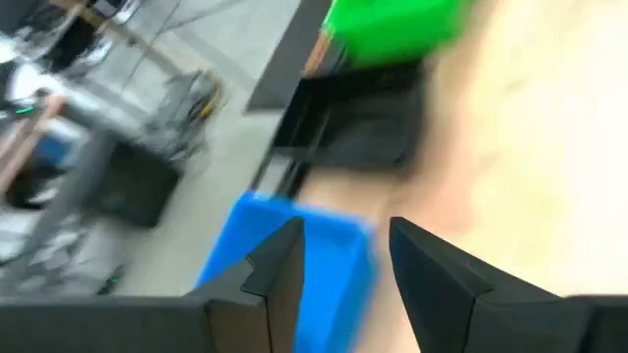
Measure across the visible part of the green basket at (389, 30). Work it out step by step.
Physical span ≈ 15.1 cm
Opposite edges: (328, 32), (457, 32)
Apparent span = 457 − 328 = 129 px
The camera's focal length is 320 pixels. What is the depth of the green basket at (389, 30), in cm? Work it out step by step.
Distance = focal length × physical span / apparent span = 320 × 15.1 / 129 = 37.5 cm
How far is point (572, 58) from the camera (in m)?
0.265
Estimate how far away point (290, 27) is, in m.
2.220
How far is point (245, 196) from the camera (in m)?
0.317
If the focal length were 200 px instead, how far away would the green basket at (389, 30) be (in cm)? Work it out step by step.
Distance = focal length × physical span / apparent span = 200 × 15.1 / 129 = 23.4 cm
